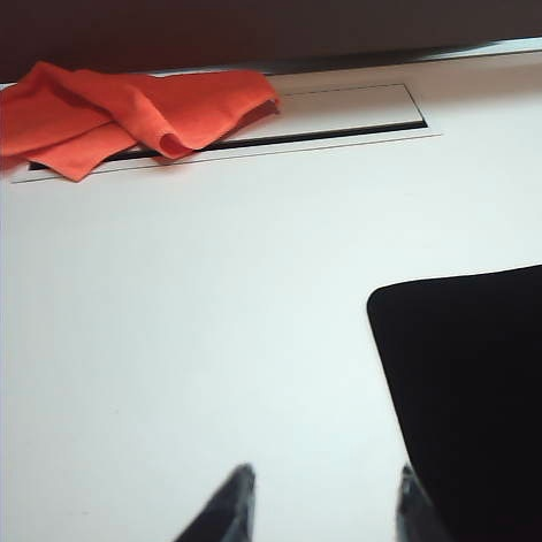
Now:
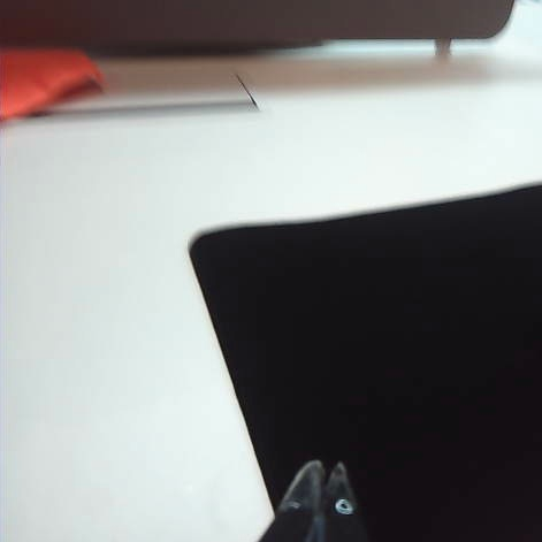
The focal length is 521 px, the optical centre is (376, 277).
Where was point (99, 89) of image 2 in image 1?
[276, 112]
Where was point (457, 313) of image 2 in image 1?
out of view
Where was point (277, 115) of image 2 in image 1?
[447, 136]
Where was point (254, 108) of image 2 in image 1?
[425, 128]
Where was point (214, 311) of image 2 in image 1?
[395, 382]
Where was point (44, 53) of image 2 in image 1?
[227, 77]
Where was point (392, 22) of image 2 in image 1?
out of view
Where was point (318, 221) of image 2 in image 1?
[495, 273]
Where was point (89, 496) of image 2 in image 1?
out of view
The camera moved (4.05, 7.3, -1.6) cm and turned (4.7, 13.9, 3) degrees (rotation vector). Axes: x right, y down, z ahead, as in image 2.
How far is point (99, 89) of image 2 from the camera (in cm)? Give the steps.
In image 1: (276, 112)
Lens distortion: small
Without the rotation = (276, 112) rotated by (-4.7, -13.9, -3) degrees = (132, 156)
Disparity in y = 156 − 89 = 67 px
Pixels from centre = 156 − 277 = -121 px
Depth = (focal length × move down − pixels from centre × move ahead) ÷ disparity = (521 × 7.3 − (-121) × (-1.6)) ÷ 67 = (3803.3 − 193.6) ÷ 67 = 3609.7 ÷ 67 = 53.9 cm
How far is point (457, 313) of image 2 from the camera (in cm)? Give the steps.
In image 1: out of view, so can't triangulate
Estimated depth ≈ 36.3 cm
